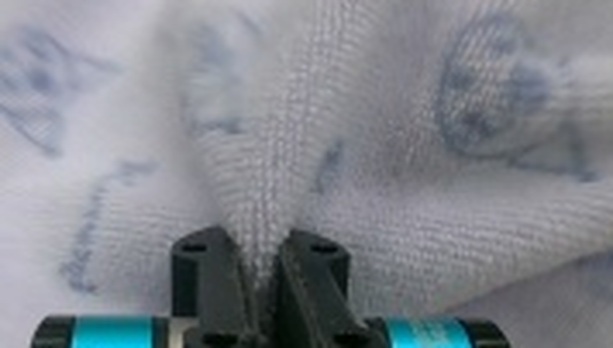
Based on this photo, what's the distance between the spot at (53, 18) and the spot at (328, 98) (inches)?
3.6 inches

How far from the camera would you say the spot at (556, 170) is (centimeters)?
14.3 centimeters

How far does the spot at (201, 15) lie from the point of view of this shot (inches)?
6.4 inches

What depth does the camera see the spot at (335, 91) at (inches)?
5.4 inches

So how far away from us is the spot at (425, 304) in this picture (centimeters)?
12.9 centimeters

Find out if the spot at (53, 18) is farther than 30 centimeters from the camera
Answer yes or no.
no

